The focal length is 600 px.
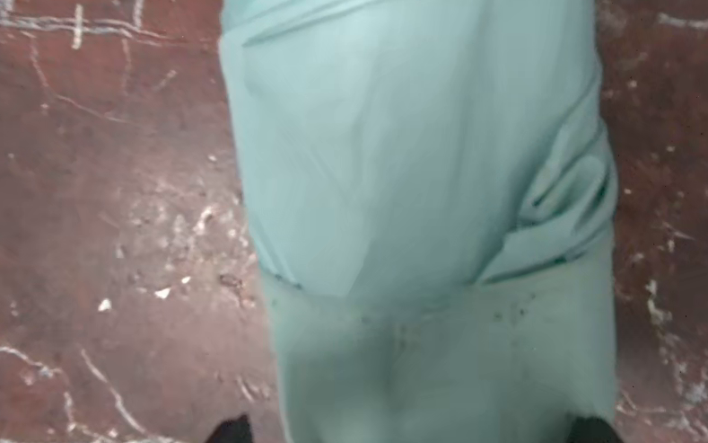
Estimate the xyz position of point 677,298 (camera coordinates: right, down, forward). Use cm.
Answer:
(6.8, 1.4, 12.4)

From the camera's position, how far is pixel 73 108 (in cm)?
14.2

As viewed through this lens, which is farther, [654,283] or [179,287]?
[179,287]

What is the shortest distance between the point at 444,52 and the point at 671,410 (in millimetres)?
95

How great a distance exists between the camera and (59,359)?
6.38 inches

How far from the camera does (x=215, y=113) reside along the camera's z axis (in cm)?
13.5

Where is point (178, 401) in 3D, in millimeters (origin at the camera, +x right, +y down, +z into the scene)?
(-41, 38, 158)

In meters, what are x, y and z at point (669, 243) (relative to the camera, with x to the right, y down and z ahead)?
(0.065, 0.004, 0.122)

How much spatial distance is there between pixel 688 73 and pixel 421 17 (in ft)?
0.21

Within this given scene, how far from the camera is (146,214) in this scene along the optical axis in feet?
0.48

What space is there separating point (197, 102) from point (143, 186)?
2.3cm

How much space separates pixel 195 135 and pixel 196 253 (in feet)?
0.08

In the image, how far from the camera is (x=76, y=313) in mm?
157

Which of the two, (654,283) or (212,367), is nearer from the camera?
(654,283)

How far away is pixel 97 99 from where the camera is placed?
14.0 cm

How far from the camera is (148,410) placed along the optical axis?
161 millimetres

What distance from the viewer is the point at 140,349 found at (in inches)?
6.15

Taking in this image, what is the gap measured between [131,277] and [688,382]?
4.95 inches

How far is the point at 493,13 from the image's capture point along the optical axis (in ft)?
0.27

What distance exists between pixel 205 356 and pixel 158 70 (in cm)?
6.3
